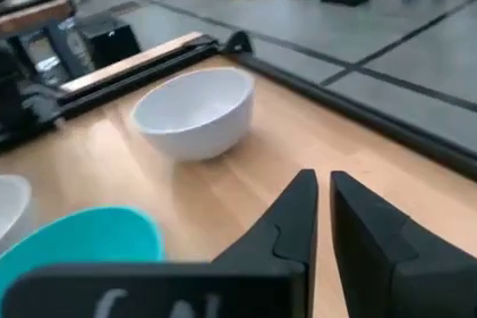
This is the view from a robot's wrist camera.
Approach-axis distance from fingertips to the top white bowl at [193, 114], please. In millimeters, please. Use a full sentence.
Along where the gripper points, the separation between its tips and the top white bowl at [193, 114] is 406 mm.
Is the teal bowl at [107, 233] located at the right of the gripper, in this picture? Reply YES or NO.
NO
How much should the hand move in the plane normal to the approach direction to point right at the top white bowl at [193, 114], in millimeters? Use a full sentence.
The in-plane displacement from the gripper axis to the top white bowl at [193, 114] amounts to 152 mm to the left and 112 mm down.
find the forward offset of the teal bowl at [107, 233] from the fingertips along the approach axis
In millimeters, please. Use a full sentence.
The along-axis distance from the fingertips to the teal bowl at [107, 233] works out to 163 mm.
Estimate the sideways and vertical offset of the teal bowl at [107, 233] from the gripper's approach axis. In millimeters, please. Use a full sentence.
In the gripper's own frame, pointing the fingers straight at the teal bowl at [107, 233] calls for a shift of 167 mm to the left and 137 mm down.
